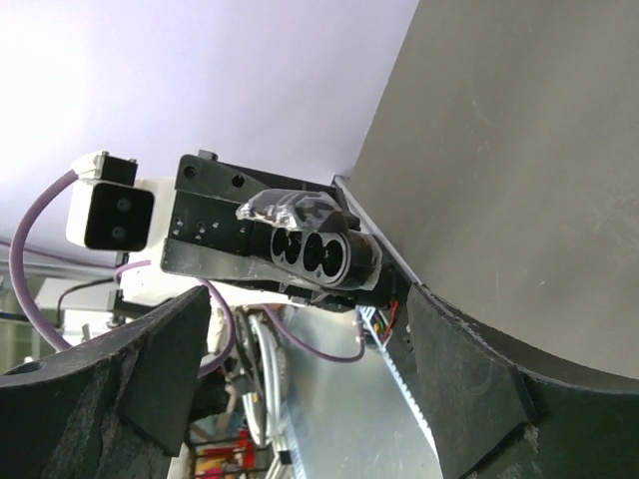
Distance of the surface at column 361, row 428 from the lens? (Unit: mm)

579

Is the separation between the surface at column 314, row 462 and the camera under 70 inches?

Yes.

